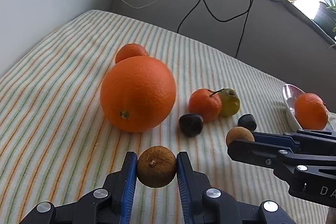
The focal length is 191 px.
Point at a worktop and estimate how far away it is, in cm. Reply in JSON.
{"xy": [6, 120], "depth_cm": 13.2}
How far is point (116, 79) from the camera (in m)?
0.140
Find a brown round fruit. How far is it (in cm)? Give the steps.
Location: (157, 170)
Edge pixels: (156, 145), (156, 188)
Apparent size = 188 - 145 = 43 px
Actual size ≈ 2.7 cm
Distance from the camera = focal length * actual size / apparent size = 191 * 2.7 / 43 = 12.0 cm
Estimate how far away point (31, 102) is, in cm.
15.5
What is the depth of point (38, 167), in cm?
11.9
